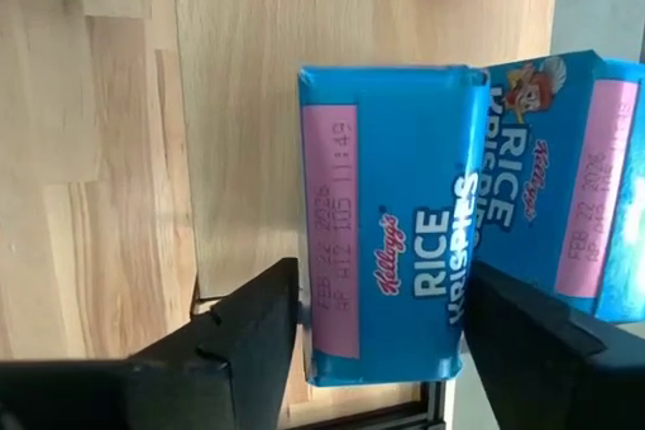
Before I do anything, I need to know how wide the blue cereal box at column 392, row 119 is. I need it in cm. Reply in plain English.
The true width of the blue cereal box at column 392, row 119 is 3.5 centimeters.
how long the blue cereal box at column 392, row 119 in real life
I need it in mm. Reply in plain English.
Along its longest axis, the blue cereal box at column 392, row 119 measures 71 millimeters.
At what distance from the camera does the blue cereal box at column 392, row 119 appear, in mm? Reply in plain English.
The blue cereal box at column 392, row 119 lies at roughly 79 millimeters from the camera.
